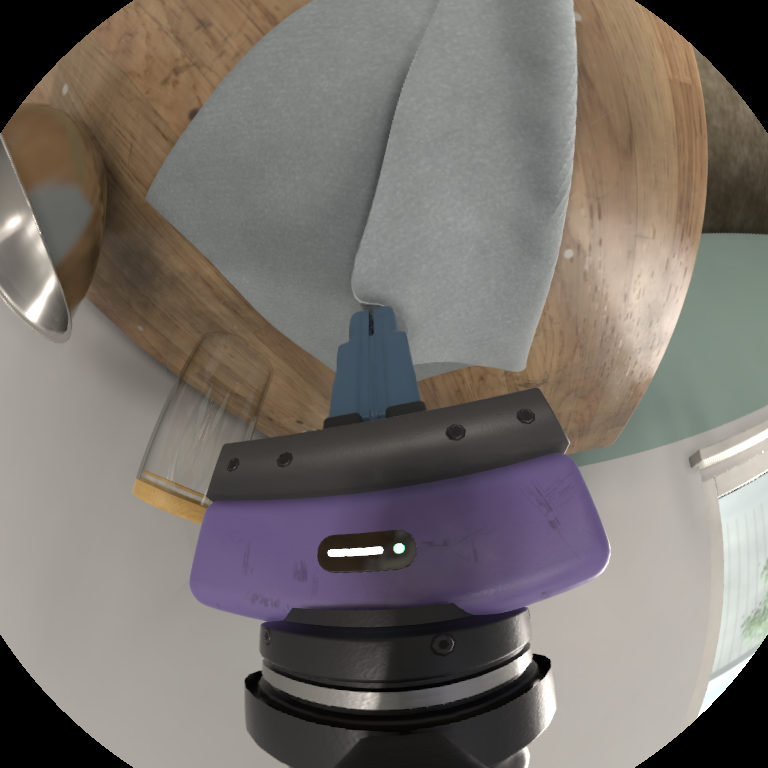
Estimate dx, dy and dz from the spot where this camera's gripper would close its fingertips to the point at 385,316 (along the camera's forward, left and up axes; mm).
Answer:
(-21, -5, 3)

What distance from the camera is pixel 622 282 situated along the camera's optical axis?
148 millimetres

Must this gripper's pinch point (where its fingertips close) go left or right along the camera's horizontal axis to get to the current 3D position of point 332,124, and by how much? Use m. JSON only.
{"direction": "left", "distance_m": 0.023}

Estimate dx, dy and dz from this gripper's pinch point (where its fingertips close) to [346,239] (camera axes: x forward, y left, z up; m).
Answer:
(0.011, 0.021, 0.064)

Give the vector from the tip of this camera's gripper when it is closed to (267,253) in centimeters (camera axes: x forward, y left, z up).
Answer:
(2.1, 8.0, 6.4)

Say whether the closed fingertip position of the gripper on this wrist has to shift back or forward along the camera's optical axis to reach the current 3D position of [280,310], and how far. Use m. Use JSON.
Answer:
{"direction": "forward", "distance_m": 0.068}

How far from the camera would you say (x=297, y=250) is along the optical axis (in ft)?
0.56

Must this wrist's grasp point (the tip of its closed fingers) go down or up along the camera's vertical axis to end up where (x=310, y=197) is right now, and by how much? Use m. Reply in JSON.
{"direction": "up", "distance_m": 0.083}

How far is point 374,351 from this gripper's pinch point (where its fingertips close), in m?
0.04

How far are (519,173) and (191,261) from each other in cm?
24.3

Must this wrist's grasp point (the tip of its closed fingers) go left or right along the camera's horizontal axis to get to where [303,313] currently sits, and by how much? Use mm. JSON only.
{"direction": "left", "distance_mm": 64}

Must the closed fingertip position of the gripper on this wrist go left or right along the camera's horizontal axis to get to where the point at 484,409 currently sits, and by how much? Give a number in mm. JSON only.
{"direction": "right", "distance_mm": 28}

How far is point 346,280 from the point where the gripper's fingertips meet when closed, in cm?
6.5

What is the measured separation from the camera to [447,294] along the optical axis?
16.2 centimetres

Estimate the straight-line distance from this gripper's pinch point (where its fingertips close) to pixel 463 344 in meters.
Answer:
0.07

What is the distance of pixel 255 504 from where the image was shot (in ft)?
0.19

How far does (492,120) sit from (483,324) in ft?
0.43

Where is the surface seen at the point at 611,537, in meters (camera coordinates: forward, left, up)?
(0.397, -0.505, -0.341)

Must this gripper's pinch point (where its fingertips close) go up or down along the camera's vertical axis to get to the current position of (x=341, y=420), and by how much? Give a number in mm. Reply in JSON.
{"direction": "down", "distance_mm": 41}

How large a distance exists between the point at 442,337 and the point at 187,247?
0.21 meters
